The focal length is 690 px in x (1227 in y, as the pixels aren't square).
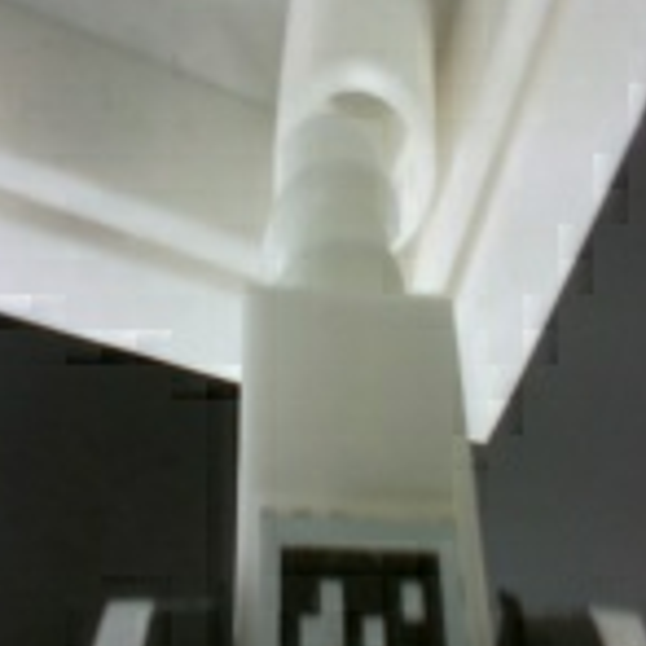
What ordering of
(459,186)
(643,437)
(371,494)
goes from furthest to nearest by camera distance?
(643,437) → (459,186) → (371,494)

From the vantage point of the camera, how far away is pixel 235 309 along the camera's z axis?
166mm

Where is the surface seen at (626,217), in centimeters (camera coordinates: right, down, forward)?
(8.1, -1.6, 18.7)

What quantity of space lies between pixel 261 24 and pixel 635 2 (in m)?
0.079

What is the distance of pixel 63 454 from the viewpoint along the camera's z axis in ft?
0.850

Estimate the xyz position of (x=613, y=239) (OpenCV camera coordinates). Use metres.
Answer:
(0.079, -0.013, 0.191)

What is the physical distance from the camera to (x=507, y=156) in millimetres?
139

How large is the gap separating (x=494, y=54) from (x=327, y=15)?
3.3 cm

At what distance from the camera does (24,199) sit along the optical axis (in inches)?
6.07

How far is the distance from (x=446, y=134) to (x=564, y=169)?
24mm

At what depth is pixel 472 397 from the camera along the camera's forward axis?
0.178m

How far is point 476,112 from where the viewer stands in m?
0.134

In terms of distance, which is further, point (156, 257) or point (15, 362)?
point (15, 362)

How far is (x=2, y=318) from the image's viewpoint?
22.4cm

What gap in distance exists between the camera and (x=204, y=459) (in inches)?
10.01

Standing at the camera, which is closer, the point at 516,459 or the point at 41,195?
the point at 41,195

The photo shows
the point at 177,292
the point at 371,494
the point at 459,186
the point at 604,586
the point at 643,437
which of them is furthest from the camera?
the point at 604,586

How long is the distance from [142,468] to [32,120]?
0.121 meters

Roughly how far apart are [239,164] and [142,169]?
0.022 m

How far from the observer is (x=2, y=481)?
0.270 m

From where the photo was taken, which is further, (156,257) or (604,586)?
(604,586)

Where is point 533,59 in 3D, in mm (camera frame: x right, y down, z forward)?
(39, -27, 127)

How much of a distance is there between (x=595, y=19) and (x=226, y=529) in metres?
0.194
